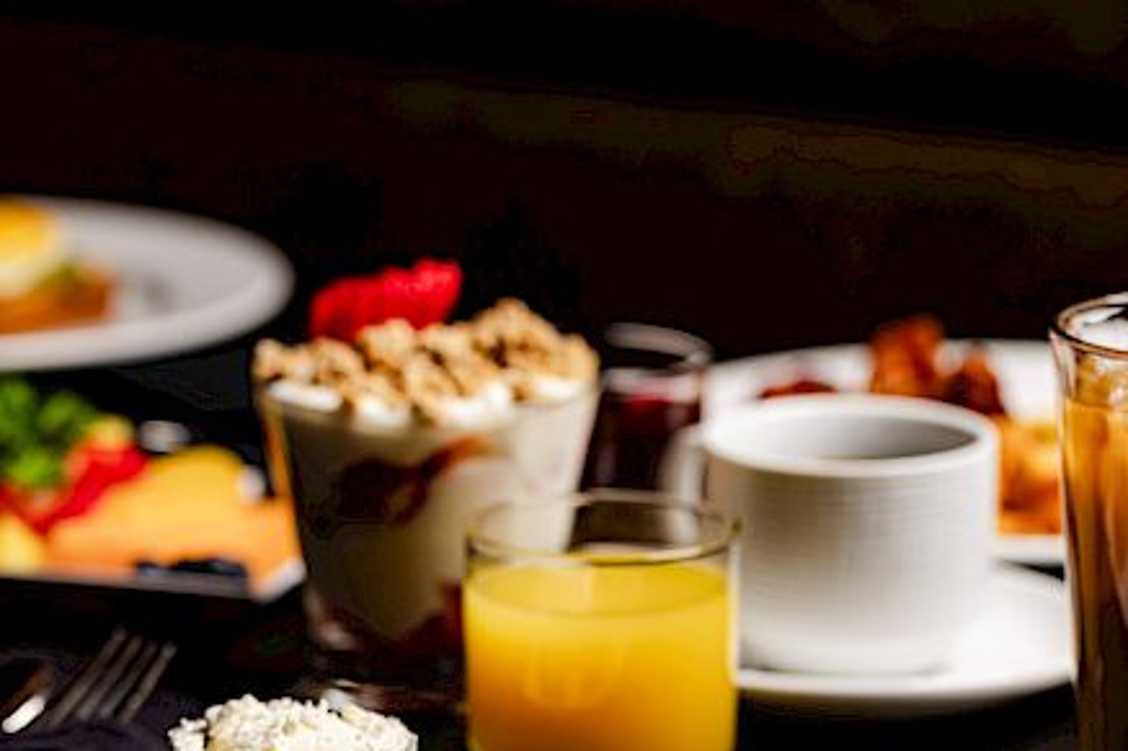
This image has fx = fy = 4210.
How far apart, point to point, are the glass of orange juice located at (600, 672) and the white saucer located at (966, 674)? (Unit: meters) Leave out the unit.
0.134

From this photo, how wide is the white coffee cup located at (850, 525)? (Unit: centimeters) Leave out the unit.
9.0

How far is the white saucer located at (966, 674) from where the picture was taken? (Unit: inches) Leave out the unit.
47.7

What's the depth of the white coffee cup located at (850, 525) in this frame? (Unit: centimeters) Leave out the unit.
120.2

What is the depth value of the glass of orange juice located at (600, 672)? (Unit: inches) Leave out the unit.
44.5

